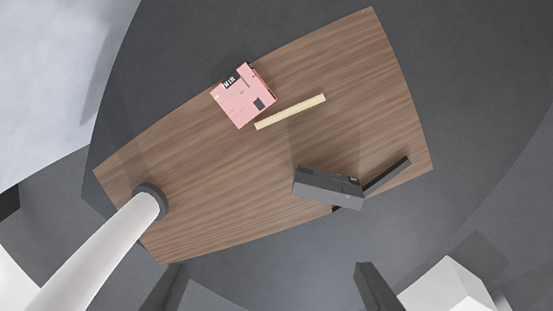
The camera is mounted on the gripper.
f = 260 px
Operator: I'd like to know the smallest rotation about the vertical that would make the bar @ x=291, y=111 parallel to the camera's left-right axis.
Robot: 26 degrees
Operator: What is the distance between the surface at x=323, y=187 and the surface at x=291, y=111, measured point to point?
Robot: 13.0 centimetres
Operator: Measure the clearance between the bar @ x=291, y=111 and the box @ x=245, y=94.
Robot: 0.9 centimetres
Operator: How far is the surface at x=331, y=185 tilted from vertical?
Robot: 0 degrees
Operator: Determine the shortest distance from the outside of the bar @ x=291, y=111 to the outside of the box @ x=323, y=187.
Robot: 8.2 centimetres
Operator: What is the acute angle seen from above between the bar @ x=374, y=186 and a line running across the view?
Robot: 42 degrees
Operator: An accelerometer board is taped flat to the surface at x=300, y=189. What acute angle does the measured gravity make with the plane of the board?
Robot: 90 degrees
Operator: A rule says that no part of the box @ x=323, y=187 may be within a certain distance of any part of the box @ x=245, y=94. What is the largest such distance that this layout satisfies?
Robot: 10.8 centimetres
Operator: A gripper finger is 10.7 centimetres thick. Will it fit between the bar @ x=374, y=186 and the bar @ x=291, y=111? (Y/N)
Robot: Y
